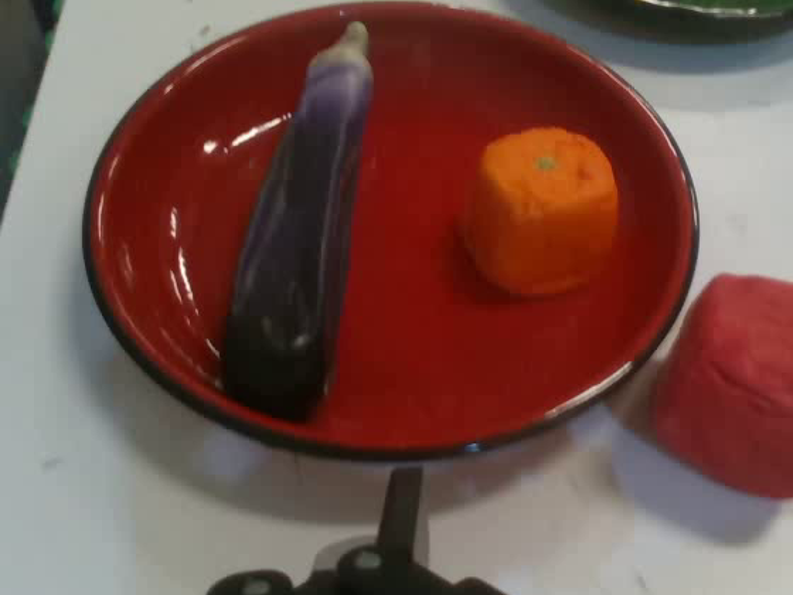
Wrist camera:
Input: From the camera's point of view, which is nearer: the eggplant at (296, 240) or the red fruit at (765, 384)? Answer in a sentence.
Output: Of the eggplant at (296, 240) and the red fruit at (765, 384), the lower depth value goes to the red fruit.
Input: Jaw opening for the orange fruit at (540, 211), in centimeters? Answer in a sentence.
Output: To grasp the orange fruit at (540, 211), the gripper must open about 6.4 cm.
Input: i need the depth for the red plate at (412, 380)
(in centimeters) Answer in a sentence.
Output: Looking through the camera, the red plate at (412, 380) is about 34.0 cm away.
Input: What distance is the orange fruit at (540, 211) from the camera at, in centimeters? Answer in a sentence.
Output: Relative to the camera, the orange fruit at (540, 211) sits at a depth of 33.3 cm.
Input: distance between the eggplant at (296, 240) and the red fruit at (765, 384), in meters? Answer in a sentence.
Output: The vector from the eggplant at (296, 240) to the red fruit at (765, 384) has a length of 0.178 m.
